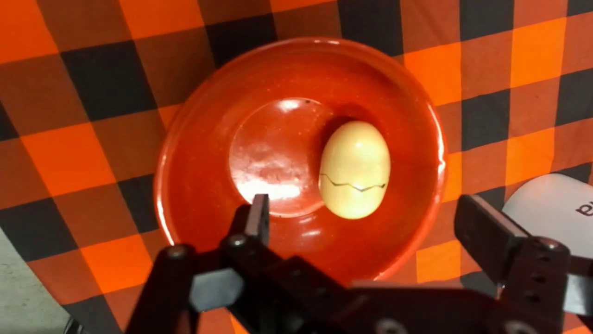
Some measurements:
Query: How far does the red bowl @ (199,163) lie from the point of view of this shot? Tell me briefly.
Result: The red bowl @ (199,163) sits 21 cm from the camera.
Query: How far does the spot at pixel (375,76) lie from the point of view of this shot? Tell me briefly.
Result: The spot at pixel (375,76) sits 19 cm from the camera.
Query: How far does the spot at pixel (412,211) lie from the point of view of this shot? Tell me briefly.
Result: The spot at pixel (412,211) sits 22 cm from the camera.
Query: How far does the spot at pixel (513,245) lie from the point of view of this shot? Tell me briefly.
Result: The spot at pixel (513,245) sits 12 cm from the camera.
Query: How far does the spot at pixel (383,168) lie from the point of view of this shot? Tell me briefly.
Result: The spot at pixel (383,168) sits 21 cm from the camera.
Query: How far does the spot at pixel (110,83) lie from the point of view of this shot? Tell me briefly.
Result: The spot at pixel (110,83) sits 20 cm from the camera.
